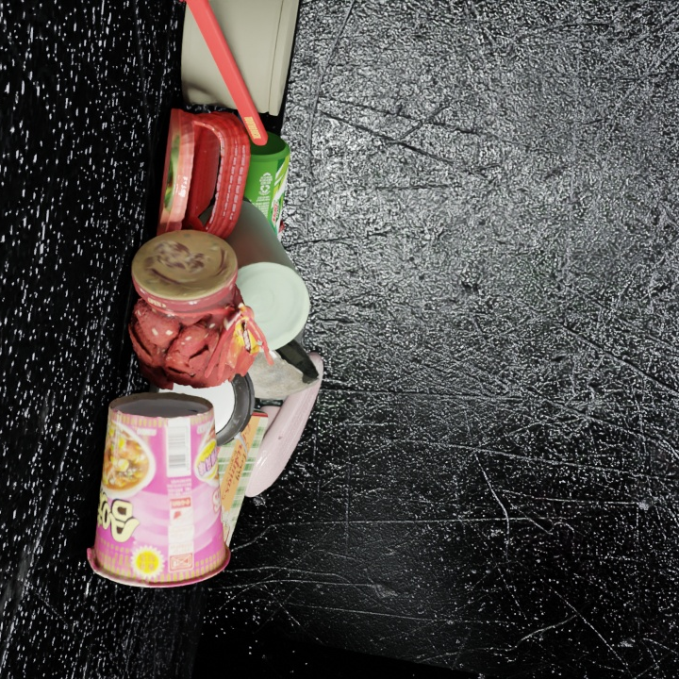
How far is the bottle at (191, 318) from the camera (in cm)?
60.1
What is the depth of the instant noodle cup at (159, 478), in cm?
58.4
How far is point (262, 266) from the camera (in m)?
0.722
